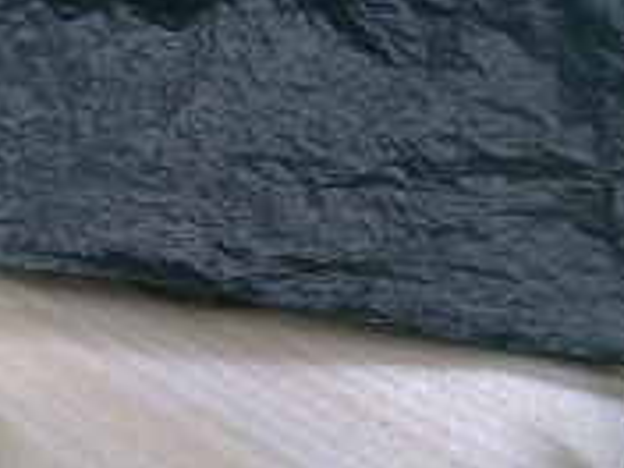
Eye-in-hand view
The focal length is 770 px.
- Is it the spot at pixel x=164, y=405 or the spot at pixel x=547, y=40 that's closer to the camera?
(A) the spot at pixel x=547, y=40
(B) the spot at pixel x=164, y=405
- B
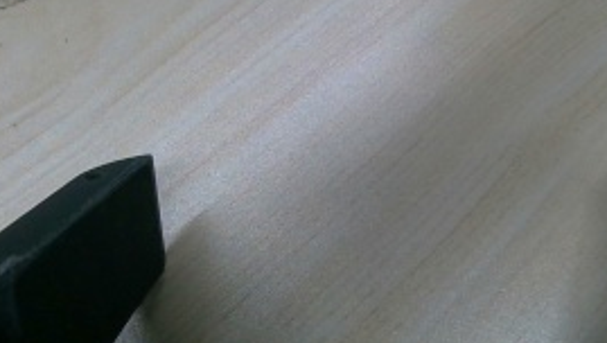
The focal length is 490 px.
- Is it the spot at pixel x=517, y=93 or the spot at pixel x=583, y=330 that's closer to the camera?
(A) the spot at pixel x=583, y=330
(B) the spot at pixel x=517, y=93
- A
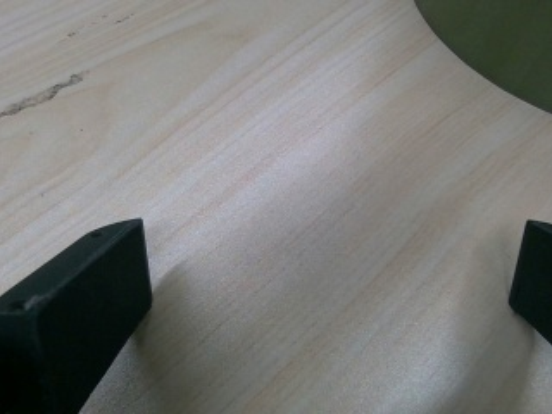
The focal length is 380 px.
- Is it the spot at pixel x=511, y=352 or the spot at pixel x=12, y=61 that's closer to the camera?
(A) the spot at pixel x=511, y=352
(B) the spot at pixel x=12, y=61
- A
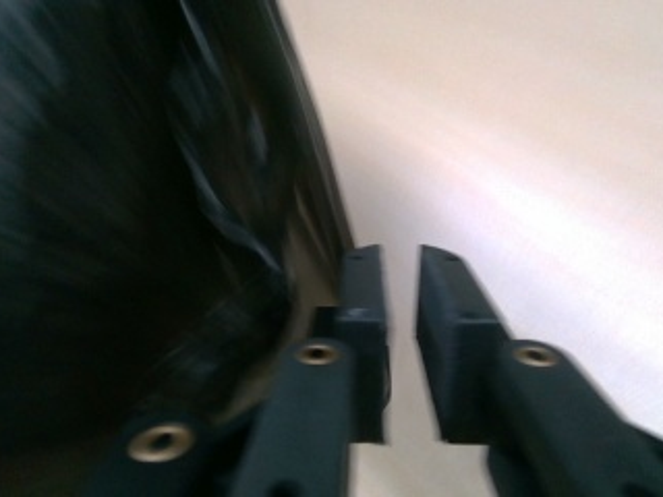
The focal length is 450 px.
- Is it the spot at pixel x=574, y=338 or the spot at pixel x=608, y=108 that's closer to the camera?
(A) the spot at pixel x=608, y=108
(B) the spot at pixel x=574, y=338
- B
